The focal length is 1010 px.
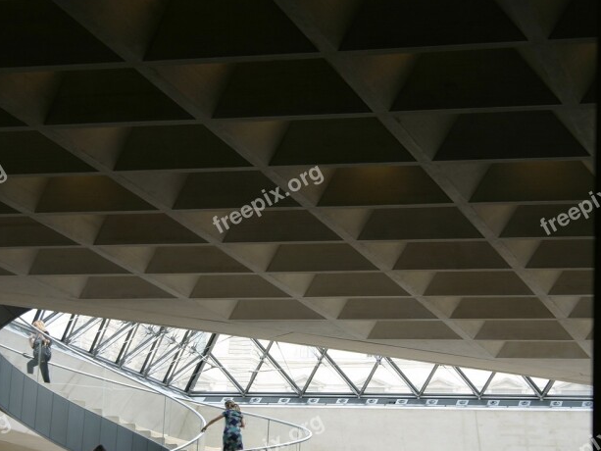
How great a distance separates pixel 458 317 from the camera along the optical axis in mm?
28515

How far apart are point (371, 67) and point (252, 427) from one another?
953 inches

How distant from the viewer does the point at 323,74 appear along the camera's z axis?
1456cm

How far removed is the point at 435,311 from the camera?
2784cm

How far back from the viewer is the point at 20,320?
50185mm

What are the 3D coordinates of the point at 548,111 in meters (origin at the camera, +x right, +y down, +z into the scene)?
(3.95, -1.82, 16.15)

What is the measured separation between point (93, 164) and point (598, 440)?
38.0 feet

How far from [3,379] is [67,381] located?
4.39 metres

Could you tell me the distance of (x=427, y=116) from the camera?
15702mm

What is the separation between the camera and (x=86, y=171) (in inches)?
715

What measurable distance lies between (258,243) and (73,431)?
20.8 meters

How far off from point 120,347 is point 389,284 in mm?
35914

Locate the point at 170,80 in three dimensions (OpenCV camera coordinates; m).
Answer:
(-1.83, -2.03, 14.17)

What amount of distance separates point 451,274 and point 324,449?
32699mm

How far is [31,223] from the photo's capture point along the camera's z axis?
2289cm

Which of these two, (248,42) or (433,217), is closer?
(248,42)

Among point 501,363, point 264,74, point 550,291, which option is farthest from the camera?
point 501,363

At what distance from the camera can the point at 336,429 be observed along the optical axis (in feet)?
186

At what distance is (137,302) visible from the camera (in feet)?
93.3

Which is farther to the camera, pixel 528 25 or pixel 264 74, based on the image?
pixel 264 74

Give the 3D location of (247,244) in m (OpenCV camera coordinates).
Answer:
(-1.16, 0.42, 22.13)

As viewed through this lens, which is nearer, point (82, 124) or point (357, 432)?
point (82, 124)

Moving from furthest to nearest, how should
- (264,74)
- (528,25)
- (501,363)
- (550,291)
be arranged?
(501,363)
(550,291)
(264,74)
(528,25)
